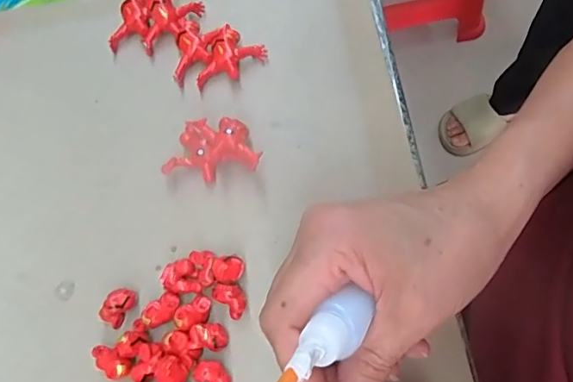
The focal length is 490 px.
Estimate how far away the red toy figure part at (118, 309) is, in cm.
27.0
